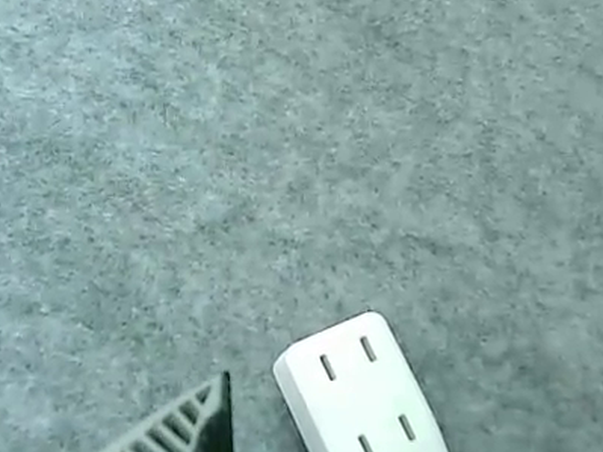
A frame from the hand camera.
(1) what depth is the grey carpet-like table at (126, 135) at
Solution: 16.4 cm
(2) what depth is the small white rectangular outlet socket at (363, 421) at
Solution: 13.8 cm
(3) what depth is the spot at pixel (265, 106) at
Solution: 17.7 cm
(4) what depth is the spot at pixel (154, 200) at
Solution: 16.0 cm
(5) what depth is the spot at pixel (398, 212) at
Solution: 17.2 cm
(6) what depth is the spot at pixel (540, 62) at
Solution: 20.4 cm
